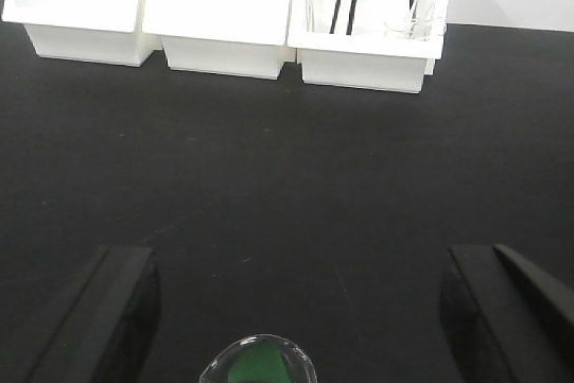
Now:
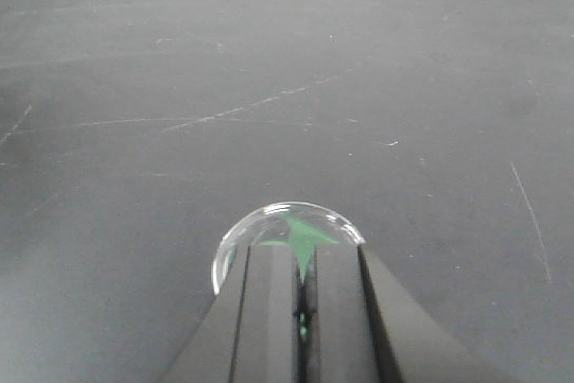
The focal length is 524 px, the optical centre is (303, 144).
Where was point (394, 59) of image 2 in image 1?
[243, 191]
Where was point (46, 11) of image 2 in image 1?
out of view
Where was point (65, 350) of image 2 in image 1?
out of view
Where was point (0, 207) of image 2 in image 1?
out of view
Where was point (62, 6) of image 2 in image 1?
out of view
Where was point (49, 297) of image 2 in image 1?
out of view
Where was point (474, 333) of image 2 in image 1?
out of view
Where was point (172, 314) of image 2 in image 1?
out of view
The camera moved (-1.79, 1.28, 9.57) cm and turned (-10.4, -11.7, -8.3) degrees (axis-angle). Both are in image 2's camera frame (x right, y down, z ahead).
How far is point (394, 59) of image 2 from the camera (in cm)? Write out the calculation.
Match in image 1: (243, 191)
Lens distortion: small
Corrected for the turn = (243, 191) rotated by (10.4, 11.7, 8.3) degrees = (351, 94)
Parallax in x = 351 - 394 = -43 px
Pixels from centre = 351 - 303 = 48 px
Depth = (focal length × move right - pixels from centre × move ahead) / parallax = (524 × (-1.79) - 48 × 9.57) / (-43) = (-937.96 - 459.36) / (-43) = -1397.32 / (-43) = 32.5 cm
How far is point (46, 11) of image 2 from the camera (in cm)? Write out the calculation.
Match in image 1: out of view, so can't triangulate
Depth ≈ 37.4 cm
